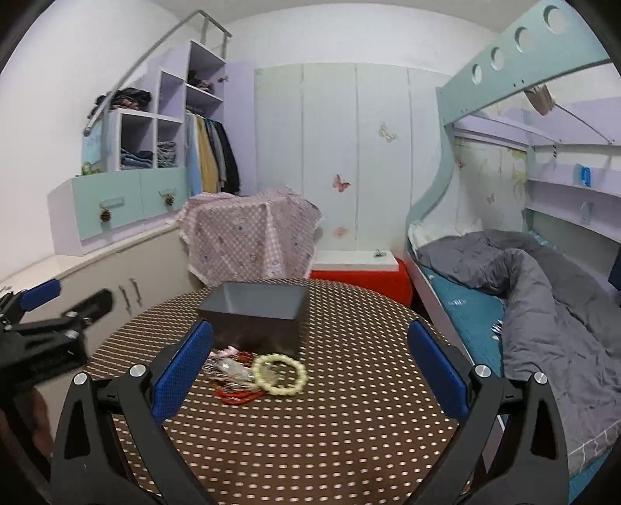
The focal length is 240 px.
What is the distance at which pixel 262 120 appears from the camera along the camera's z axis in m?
1.575

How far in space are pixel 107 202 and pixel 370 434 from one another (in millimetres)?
1067

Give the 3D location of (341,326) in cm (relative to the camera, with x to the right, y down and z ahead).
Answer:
(5.1, 11.3, 36.3)

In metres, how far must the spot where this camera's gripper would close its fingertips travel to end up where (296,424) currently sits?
0.150

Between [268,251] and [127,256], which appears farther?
[268,251]

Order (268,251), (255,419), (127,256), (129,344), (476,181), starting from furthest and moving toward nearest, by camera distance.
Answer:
(476,181) > (268,251) > (127,256) > (129,344) > (255,419)

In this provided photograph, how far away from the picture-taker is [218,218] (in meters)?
1.086

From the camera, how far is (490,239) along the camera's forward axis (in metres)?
1.185

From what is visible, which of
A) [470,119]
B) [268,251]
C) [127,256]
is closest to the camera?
[127,256]

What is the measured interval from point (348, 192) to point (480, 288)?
1083mm

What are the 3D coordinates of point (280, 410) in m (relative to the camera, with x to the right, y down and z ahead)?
(-0.030, 0.164, 0.213)

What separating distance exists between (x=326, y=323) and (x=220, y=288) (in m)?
0.176

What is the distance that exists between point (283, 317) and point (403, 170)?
1586 mm

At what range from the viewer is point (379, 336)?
0.332m

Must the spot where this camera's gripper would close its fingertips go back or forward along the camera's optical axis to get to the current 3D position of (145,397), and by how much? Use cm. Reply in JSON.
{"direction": "back", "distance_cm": 7.7}

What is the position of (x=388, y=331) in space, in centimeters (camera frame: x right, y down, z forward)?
(12.2, 11.9, 34.3)

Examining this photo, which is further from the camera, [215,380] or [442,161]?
[442,161]

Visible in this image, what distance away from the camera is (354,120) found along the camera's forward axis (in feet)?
4.884

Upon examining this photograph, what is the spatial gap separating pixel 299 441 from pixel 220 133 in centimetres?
167.8

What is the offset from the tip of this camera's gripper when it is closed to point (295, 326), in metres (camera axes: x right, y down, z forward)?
(-0.017, 0.051, 0.153)

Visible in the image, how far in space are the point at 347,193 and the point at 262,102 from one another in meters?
0.949

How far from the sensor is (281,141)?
63.40 inches

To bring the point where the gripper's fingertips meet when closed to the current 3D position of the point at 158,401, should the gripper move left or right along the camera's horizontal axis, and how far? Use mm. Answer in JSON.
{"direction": "left", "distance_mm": 50}

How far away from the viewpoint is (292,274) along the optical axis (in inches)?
49.77

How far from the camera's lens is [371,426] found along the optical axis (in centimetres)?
18.5

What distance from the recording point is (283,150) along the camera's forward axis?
64.23 inches

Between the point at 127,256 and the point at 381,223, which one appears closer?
the point at 127,256
